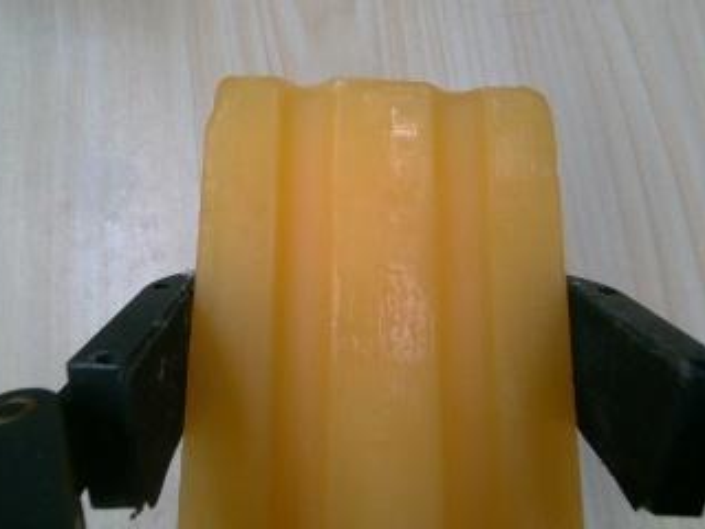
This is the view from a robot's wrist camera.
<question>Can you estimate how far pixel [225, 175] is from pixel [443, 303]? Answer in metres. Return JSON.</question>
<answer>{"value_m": 0.044}</answer>
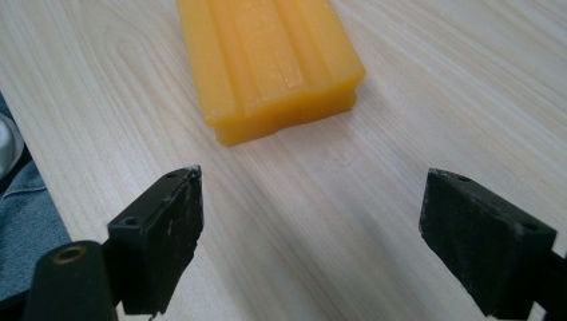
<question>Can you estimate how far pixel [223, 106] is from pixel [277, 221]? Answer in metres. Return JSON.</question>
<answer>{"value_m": 0.057}</answer>
